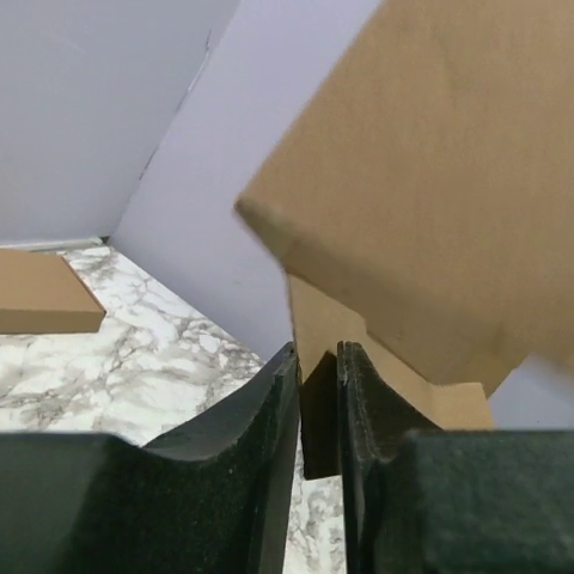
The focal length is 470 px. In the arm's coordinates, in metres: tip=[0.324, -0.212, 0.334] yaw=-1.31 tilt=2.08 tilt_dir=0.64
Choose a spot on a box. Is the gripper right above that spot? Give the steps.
Box: at (395, 196)
Going straight down, the gripper lands at: (320, 351)
Error right in the picture ≈ -0.006 m, ignoring height (the point only appears right of the landing spot because of the viewpoint)
Error up in the picture ≈ 0.013 m
Picture right, in the arm's axes = (cos(yaw), sin(yaw)) = (cos(-1.31), sin(-1.31)) = (0.258, -0.966)
Picture up, in the arm's axes = (-sin(yaw), cos(yaw)) = (0.966, 0.258)
Move = error right × picture right + error up × picture up = -0.006 × (0.258, -0.966) + 0.013 × (0.966, 0.258) = (0.011, 0.009) m
New position = tip + move = (0.324, -0.212) + (0.011, 0.009) = (0.335, -0.203) m
Distance to move = √(0.011² + 0.009²) = 0.014 m
Lined up (within 0.02 m)? 0.014 < 0.02, so yes
